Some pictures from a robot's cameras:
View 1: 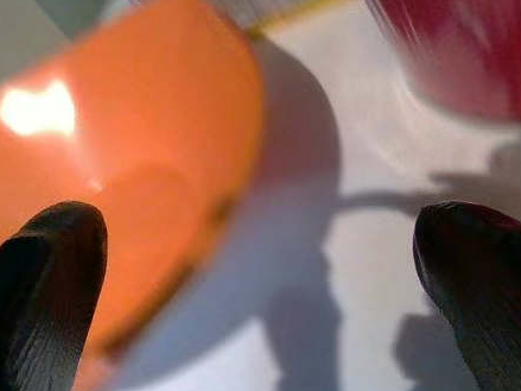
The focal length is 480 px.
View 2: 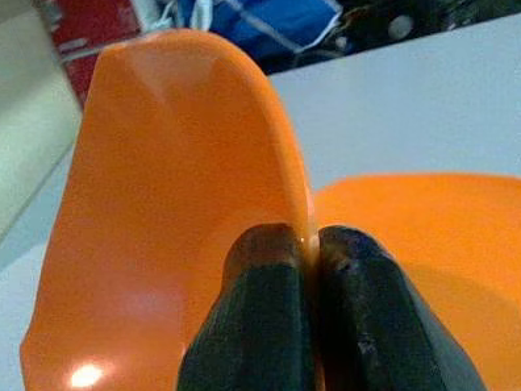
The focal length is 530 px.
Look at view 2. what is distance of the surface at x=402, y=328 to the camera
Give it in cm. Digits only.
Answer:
6.4
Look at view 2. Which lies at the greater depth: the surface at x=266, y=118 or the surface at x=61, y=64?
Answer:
surface at x=61, y=64
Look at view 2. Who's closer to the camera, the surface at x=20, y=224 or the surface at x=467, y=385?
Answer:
surface at x=467, y=385
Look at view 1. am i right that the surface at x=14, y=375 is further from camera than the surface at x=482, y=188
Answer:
Nope.
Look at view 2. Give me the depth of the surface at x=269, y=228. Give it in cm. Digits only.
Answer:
9.2
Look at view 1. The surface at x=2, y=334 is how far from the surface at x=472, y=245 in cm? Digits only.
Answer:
7.1
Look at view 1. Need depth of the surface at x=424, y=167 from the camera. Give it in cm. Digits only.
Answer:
16.1
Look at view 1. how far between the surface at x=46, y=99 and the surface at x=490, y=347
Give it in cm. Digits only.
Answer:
23.9
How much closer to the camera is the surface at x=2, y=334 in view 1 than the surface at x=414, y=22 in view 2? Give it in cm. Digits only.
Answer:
101.3
